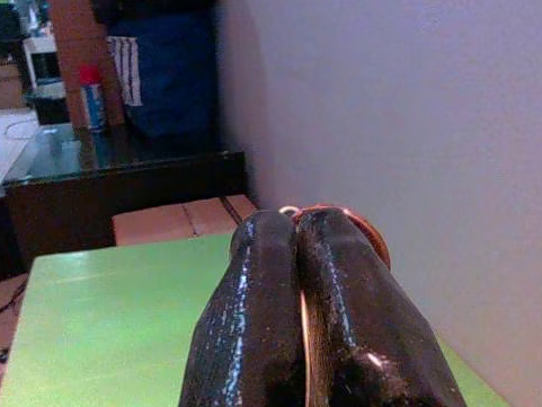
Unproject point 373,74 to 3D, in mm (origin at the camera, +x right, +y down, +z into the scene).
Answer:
(119, -150, 528)

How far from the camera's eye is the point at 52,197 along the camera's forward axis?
2.969 feet

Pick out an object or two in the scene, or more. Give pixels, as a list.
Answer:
- copper key ring (382, 247)

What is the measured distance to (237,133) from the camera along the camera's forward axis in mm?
1065

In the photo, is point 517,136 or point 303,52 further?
point 303,52

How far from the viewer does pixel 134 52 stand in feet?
3.506

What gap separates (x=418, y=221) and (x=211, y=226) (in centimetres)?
48.7

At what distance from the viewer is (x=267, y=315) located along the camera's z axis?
6.4 centimetres

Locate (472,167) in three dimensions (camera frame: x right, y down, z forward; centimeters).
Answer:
(18.1, -3.3, 41.2)

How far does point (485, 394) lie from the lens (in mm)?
441

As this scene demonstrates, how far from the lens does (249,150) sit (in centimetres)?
99.6

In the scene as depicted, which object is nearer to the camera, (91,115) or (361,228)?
(361,228)

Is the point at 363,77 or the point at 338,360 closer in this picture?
the point at 338,360

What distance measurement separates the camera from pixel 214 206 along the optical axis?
97.5 centimetres

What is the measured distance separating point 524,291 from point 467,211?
8.4cm

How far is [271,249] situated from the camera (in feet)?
0.257

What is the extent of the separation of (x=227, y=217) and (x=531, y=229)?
0.638 m

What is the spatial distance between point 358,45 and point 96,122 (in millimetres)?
869
